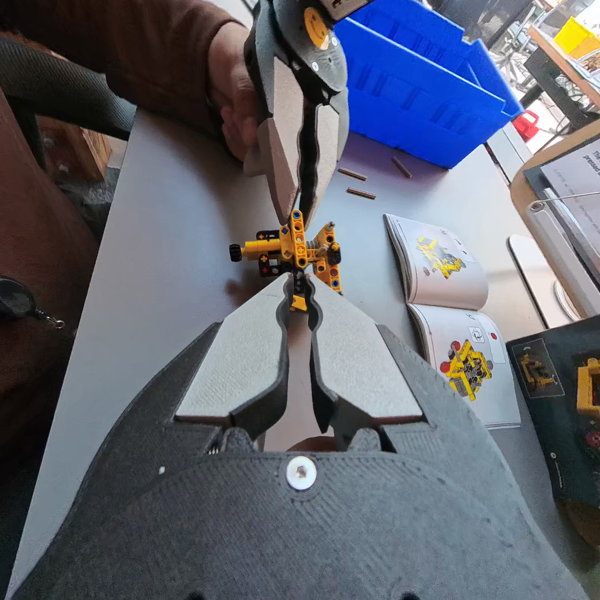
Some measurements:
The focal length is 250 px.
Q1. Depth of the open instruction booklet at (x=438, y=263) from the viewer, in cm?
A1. Around 27.4 cm

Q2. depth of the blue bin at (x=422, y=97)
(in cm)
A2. Around 31.7 cm

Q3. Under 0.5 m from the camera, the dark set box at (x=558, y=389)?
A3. Yep

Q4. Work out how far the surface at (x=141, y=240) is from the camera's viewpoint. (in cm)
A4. Around 19.7 cm

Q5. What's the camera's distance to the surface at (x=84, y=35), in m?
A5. Around 0.221 m

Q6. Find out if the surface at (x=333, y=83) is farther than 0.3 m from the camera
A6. Nope

